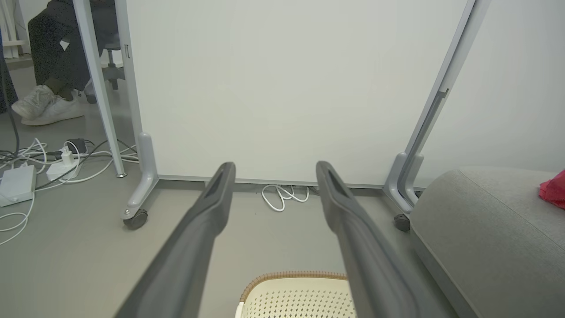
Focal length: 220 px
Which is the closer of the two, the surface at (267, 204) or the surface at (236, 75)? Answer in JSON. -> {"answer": "surface at (236, 75)"}
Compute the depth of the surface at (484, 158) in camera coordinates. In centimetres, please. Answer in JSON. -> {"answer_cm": 90.2}
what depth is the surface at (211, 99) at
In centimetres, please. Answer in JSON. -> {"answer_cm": 68.1}
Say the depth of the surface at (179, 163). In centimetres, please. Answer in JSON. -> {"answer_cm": 78.1}
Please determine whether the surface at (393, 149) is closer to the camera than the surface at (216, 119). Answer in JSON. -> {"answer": false}
